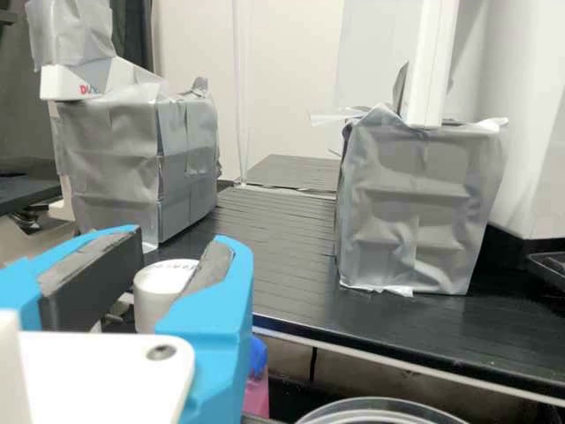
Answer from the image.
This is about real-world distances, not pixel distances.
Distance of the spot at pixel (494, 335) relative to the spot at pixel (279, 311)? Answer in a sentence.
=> The spot at pixel (279, 311) and the spot at pixel (494, 335) sit about 12.4 centimetres from each other.
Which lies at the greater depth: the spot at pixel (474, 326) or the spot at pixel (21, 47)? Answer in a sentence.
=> Checking the spot at pixel (474, 326) against the spot at pixel (21, 47), the farther from the camera turns out to be the spot at pixel (21, 47).
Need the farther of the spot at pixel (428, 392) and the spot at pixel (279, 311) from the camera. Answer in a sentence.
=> Of the pair the spot at pixel (428, 392) and the spot at pixel (279, 311), the one farther out is the spot at pixel (428, 392).
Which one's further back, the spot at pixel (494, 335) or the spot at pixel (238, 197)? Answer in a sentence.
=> Of the spot at pixel (494, 335) and the spot at pixel (238, 197), the more remote from the camera is the spot at pixel (238, 197).
